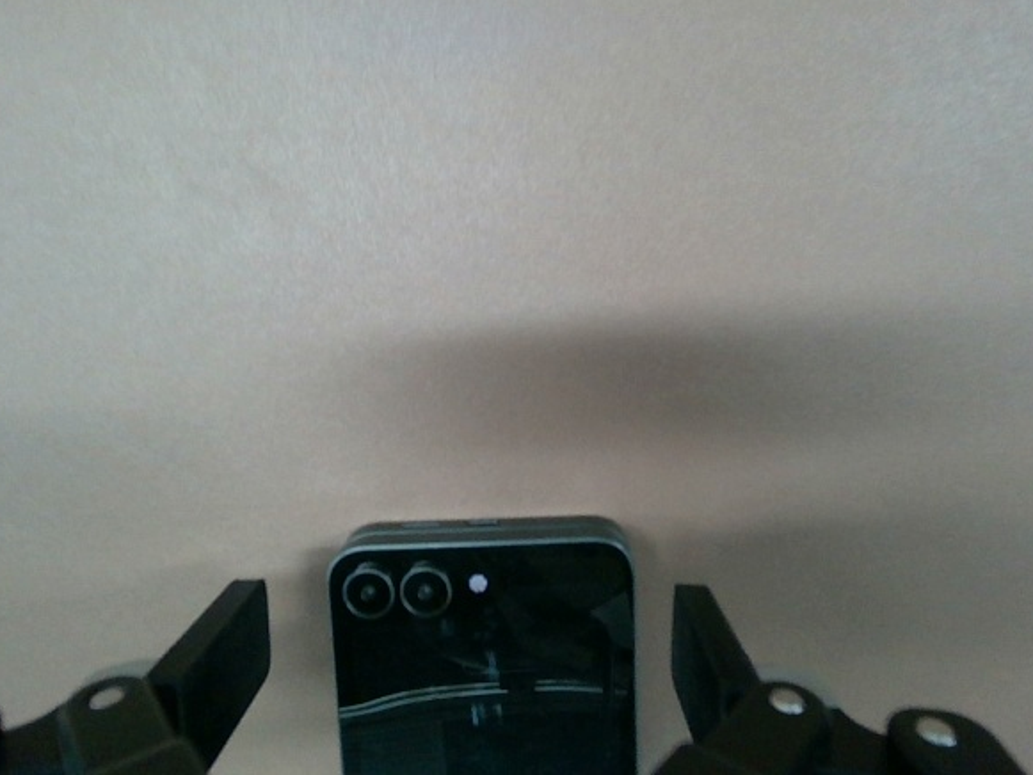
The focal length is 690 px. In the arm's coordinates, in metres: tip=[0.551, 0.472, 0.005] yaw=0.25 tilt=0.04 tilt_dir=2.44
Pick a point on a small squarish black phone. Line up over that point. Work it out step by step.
Small squarish black phone: pixel (480, 647)
Where the gripper would land: (476, 601)
Offset right in the image: about 0.002 m
Offset up in the image: about -0.010 m
Image right, in the arm's axes = (cos(yaw), sin(yaw)) = (cos(0.25), sin(0.25)) = (0.969, 0.247)
Image up, in the arm's axes = (-sin(yaw), cos(yaw)) = (-0.247, 0.969)
Move = offset right * image right + offset up * image up = 0.002 * (0.969, 0.247) + (-0.010) * (-0.247, 0.969) = (0.004, -0.009) m
Target = tip + move = (0.551, 0.472) + (0.004, -0.009) = (0.555, 0.463) m
Length of the move = sqrt(0.004^2 + (-0.009)^2) = 0.010 m
Lined up before moving (within 0.02 m)? 0.010 < 0.02, so yes
